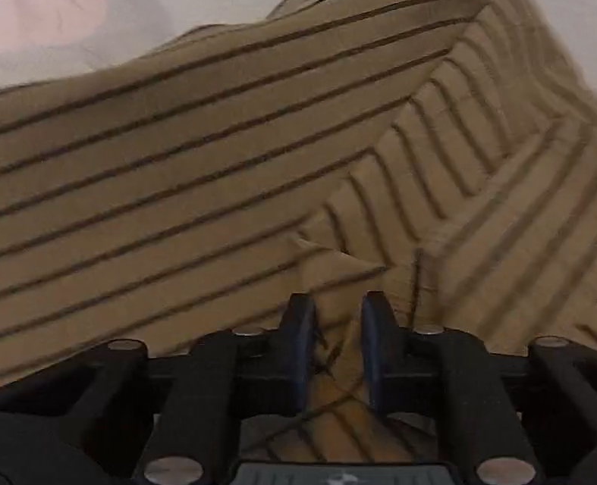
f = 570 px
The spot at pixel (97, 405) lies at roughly 77 millimetres from the camera.
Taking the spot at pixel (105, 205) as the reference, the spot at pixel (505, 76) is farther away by 40 millimetres.
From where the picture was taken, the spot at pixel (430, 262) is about 164 millimetres away.
